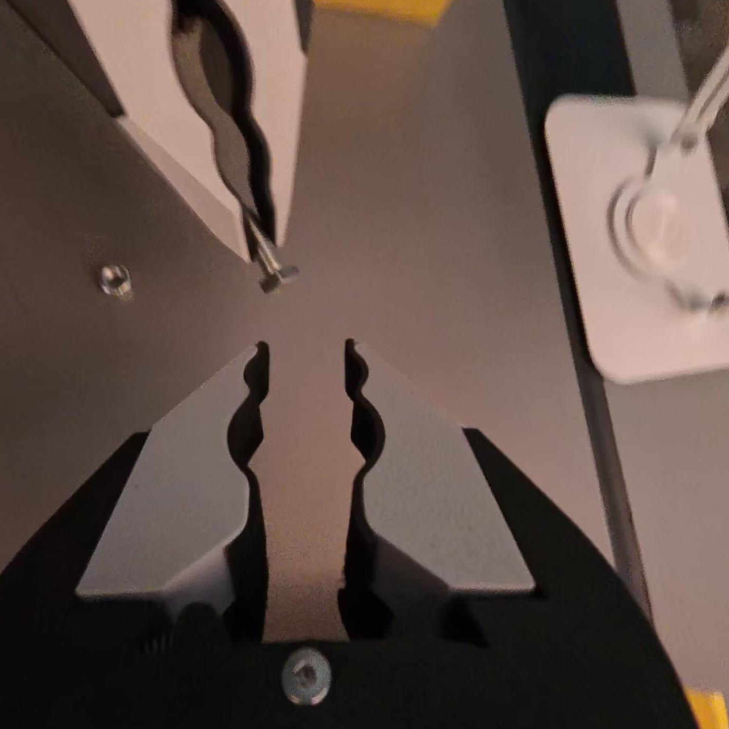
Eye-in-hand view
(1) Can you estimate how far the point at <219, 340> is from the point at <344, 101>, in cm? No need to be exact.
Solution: Approximately 19 centimetres.
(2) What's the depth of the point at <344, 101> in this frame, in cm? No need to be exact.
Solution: Looks like 30 centimetres.
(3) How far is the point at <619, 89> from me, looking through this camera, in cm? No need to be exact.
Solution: About 40 centimetres from the camera.
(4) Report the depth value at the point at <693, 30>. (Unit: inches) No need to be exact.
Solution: Its depth is about 67 inches.
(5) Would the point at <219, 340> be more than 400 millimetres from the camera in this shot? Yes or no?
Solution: no
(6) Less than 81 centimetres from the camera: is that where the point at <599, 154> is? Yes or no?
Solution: yes
